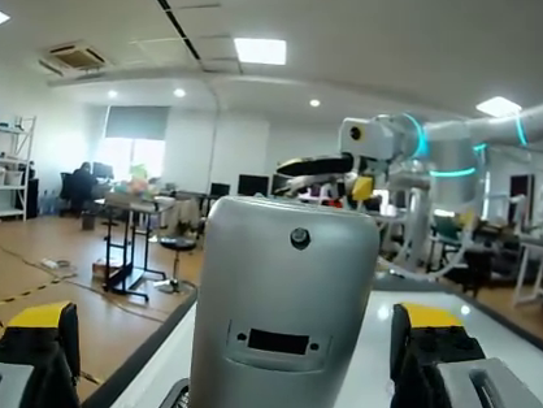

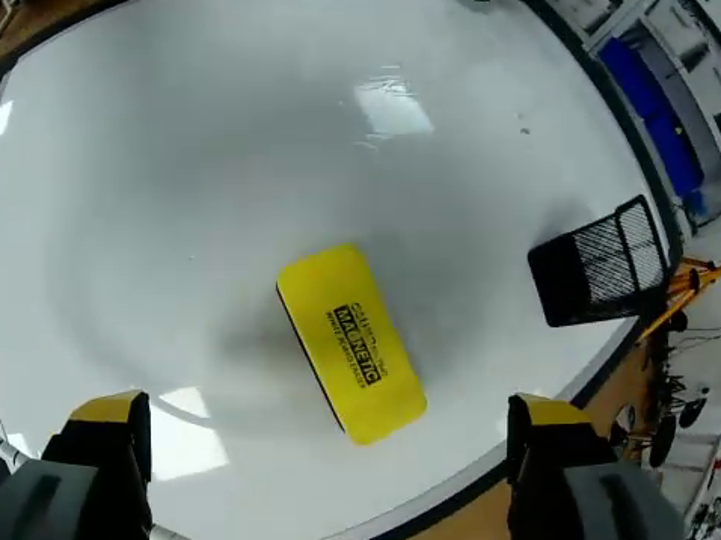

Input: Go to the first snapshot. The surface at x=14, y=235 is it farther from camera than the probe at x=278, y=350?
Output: yes
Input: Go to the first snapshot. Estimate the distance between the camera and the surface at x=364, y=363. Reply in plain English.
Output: It's 0.30 meters away.
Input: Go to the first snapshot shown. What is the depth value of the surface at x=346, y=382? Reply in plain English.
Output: It's 0.26 meters away.
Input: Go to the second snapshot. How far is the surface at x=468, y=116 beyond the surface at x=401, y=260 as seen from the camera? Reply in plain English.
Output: That's about 0.05 meters.
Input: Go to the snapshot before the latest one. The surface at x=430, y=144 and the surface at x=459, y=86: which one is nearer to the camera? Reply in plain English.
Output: the surface at x=430, y=144
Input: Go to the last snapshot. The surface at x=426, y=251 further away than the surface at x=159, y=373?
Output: yes
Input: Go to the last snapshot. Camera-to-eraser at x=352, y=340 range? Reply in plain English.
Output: 0.17 meters from the camera.
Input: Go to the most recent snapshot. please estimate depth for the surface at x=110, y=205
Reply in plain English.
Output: Depth: 0.17 meters.
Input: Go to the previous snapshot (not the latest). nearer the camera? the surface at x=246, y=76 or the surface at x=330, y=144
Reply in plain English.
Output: It's the surface at x=246, y=76.
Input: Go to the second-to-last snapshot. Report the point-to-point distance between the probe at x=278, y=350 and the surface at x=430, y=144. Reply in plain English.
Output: They're about 0.51 meters apart.
